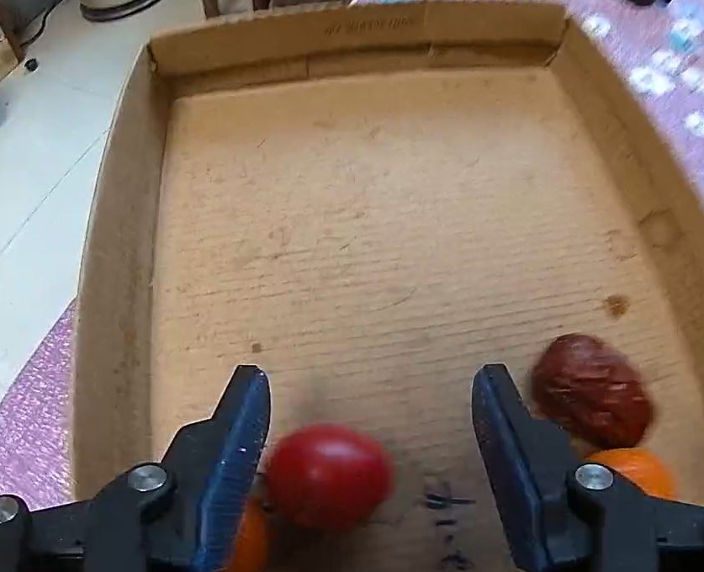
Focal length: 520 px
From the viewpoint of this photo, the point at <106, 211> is 6 inches away.
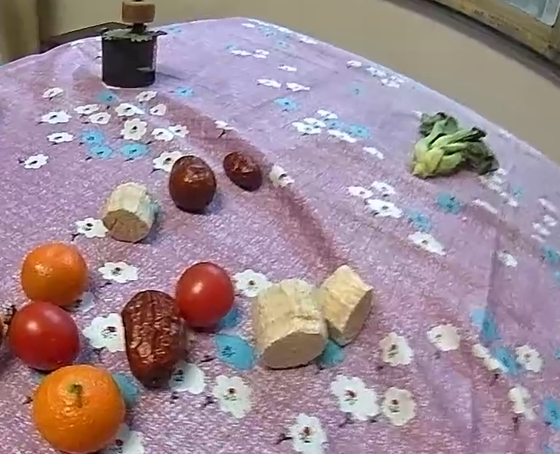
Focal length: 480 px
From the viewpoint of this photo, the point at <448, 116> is 21 inches away.
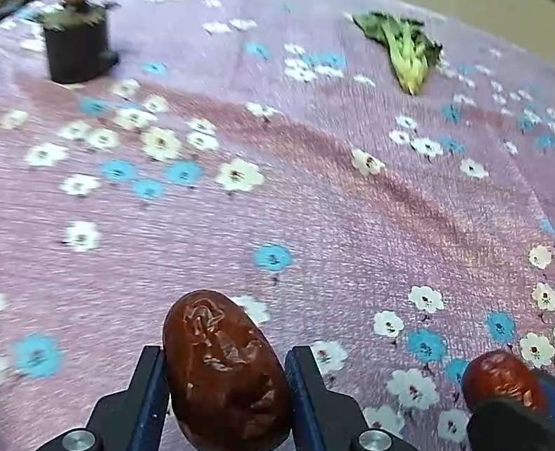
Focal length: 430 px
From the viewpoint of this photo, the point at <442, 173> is 12 inches away.
